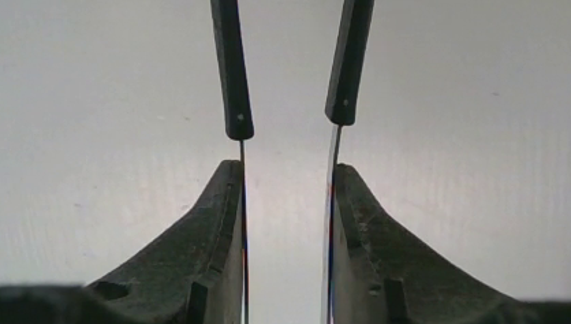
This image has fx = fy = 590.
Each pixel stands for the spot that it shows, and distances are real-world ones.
**Please compute the straight-line distance between the spot at (277, 101) and the spot at (89, 96). Tell me briefly.**
I'd say 3.4 in.

**What's the depth to the spot at (358, 321)? Tell me briefly.**
The spot at (358, 321) sits about 3.7 in away.

**Distance of the spot at (459, 285) from the lens? Tell me briefly.**
Its depth is about 3.1 in.

**Please report the distance between the lens and the spot at (394, 192). Tell me briefly.**
The camera is 10.4 in from the spot at (394, 192).

